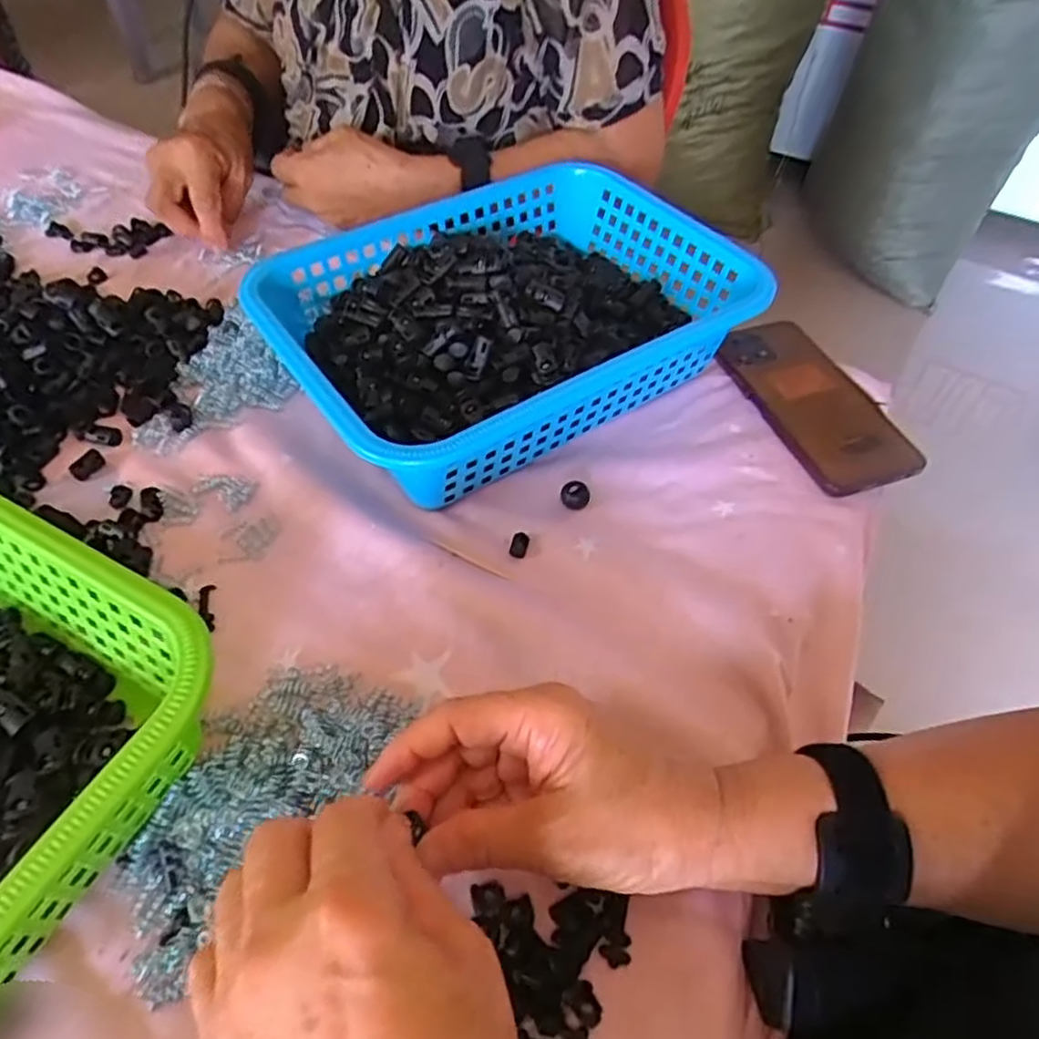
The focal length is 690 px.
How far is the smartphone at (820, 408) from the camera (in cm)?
48.5
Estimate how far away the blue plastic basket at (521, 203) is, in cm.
47.1
